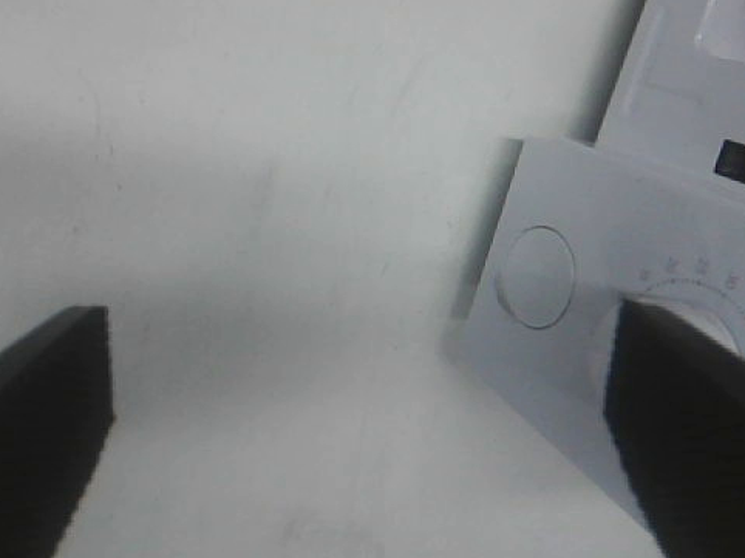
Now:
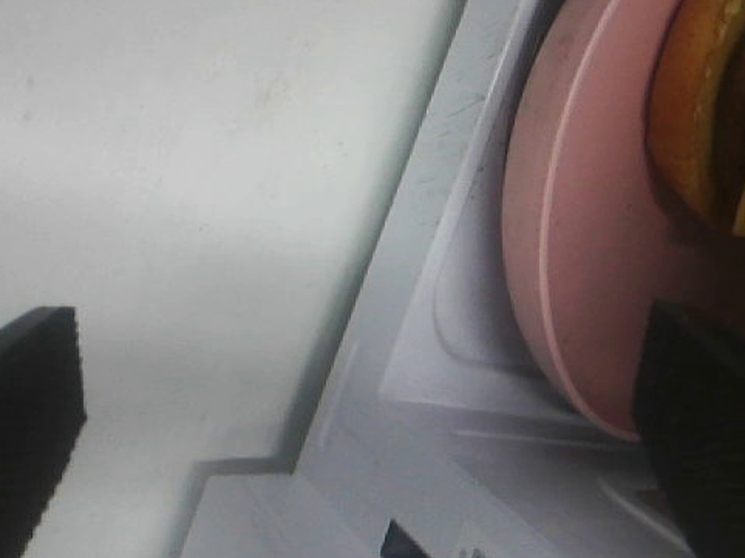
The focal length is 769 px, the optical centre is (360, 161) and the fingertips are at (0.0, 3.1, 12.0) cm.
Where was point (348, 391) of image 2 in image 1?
[657, 50]
